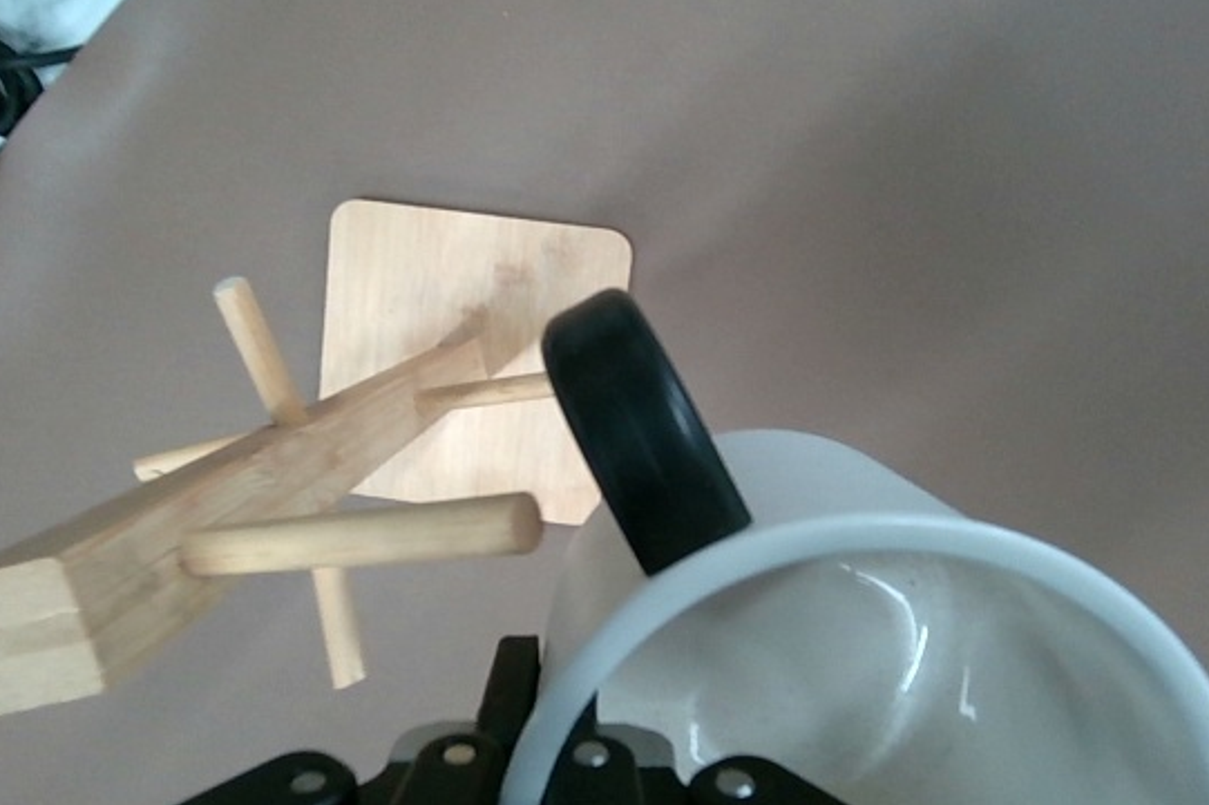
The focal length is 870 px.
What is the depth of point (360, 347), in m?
0.476
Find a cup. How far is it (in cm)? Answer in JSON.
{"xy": [912, 654], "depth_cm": 18.7}
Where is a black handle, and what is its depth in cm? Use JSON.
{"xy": [669, 490], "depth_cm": 11.0}
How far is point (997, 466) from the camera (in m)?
0.466
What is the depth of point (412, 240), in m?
0.464
